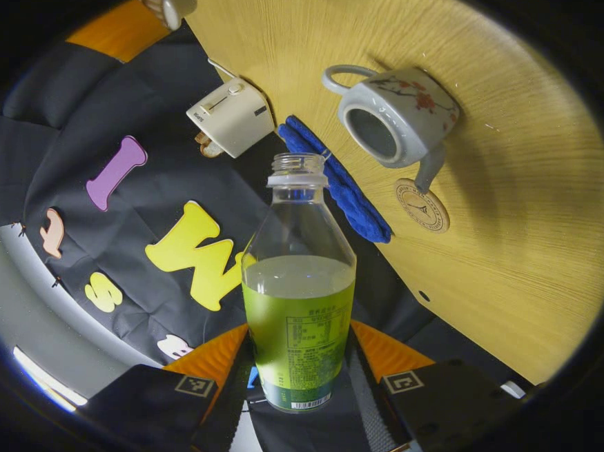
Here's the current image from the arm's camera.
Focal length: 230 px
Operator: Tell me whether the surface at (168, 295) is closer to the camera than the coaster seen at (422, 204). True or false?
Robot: False
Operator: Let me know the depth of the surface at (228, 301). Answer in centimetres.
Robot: 66.7 centimetres
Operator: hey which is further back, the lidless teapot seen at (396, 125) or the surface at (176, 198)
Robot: The surface at (176, 198)
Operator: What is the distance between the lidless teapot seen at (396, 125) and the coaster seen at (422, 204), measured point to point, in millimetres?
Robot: 224 millimetres
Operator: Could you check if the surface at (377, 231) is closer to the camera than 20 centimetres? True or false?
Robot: False
